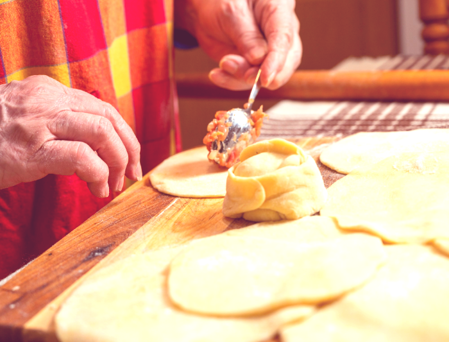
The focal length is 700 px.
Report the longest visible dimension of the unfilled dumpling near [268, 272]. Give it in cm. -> Maybe 11.9 cm.
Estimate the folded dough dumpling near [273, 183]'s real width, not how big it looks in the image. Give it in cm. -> It's about 6.2 cm across.
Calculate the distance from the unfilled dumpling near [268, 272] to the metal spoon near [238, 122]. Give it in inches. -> Around 7.5 in.
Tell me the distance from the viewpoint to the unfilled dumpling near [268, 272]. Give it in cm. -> Roughly 38.6 cm from the viewpoint.
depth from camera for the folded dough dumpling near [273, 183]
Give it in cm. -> Approximately 44.5 cm.
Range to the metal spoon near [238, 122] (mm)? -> I'd say 551 mm.
